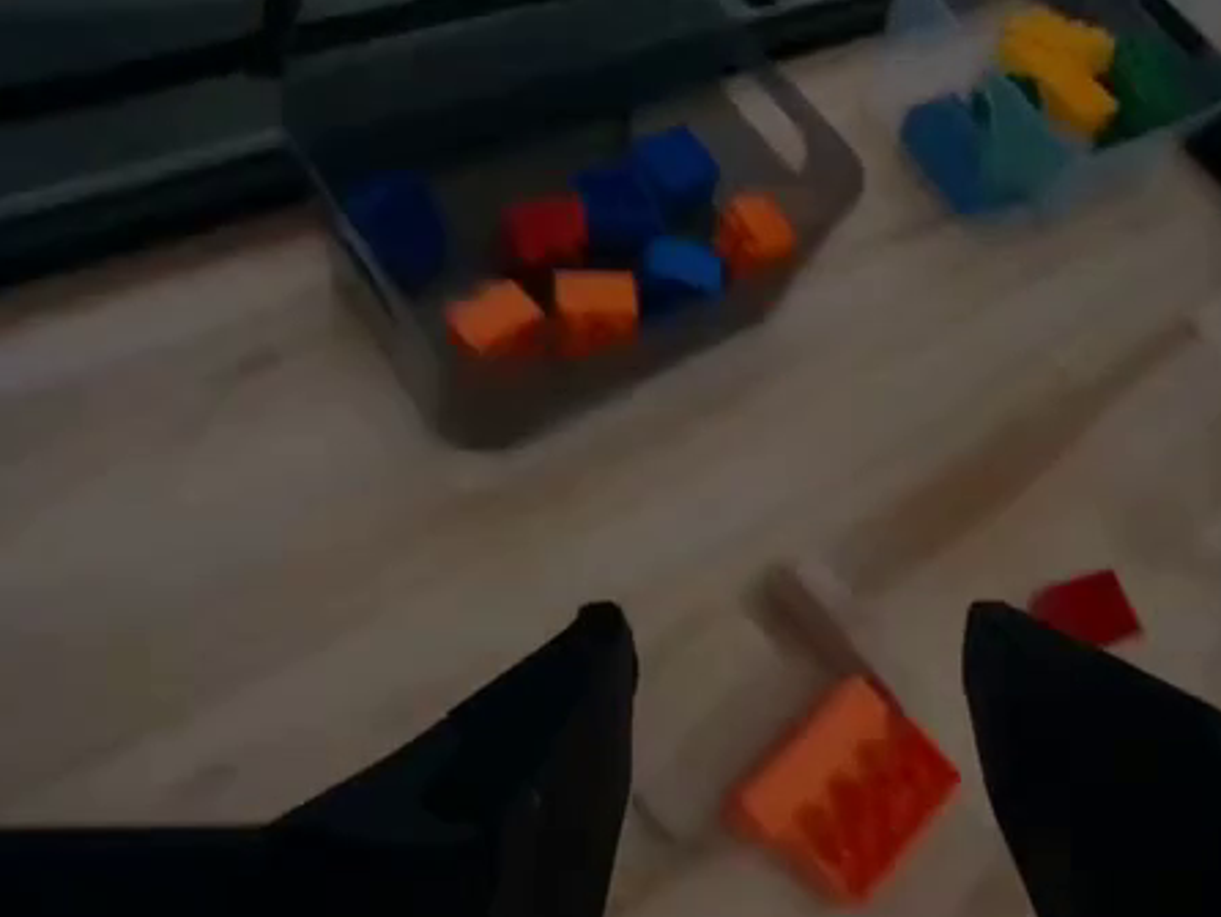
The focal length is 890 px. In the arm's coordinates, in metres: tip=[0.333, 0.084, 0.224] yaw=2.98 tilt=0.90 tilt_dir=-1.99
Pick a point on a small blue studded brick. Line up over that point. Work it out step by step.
Small blue studded brick: pixel (680, 266)
Going straight down, the gripper lands at: (551, 862)
Gap right in the picture ≈ 0.025 m
Gap up in the picture ≈ 0.227 m
Picture right, in the arm's axes = (cos(yaw), sin(yaw)) = (cos(2.98), sin(2.98)) = (-0.987, 0.161)
Picture up, in the arm's axes = (-sin(yaw), cos(yaw)) = (-0.161, -0.987)
Move = gap right × picture right + gap up × picture up = 0.025 × (-0.987, 0.161) + 0.227 × (-0.161, -0.987) = (-0.061, -0.220) m
Target = tip + move = (0.333, 0.084) + (-0.061, -0.220) = (0.272, -0.136) m
Length of the move = √((-0.061)² + (-0.220)²) = 0.228 m
Lined up to begin with (within 0.02 m)? 0.228 ≥ 0.02, so no
